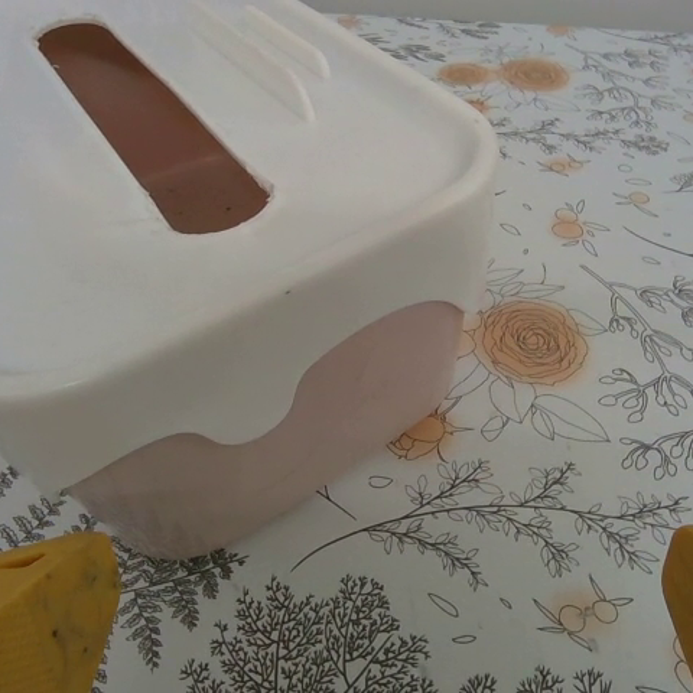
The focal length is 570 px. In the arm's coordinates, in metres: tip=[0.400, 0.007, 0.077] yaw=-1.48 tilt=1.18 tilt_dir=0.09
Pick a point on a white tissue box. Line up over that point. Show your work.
White tissue box: at (169, 246)
Spot straight below the gripper: (389, 659)
Offset right in the picture ≈ -0.044 m
Offset up in the picture ≈ 0.056 m
Picture right, in the arm's axes = (cos(yaw), sin(yaw)) = (cos(-1.48), sin(-1.48)) = (0.091, -0.996)
Picture up, in the arm's axes = (-sin(yaw), cos(yaw)) = (0.996, 0.091)
Move = offset right * picture right + offset up * picture up = -0.044 * (0.091, -0.996) + 0.056 * (0.996, 0.091) = (0.052, 0.049) m
Target = tip + move = (0.400, 0.007) + (0.052, 0.049) = (0.452, 0.056) m
Length of the move = sqrt(0.052^2 + 0.049^2) = 0.071 m
Lined up to begin with (within 0.02 m)? 0.071 >= 0.02, so no
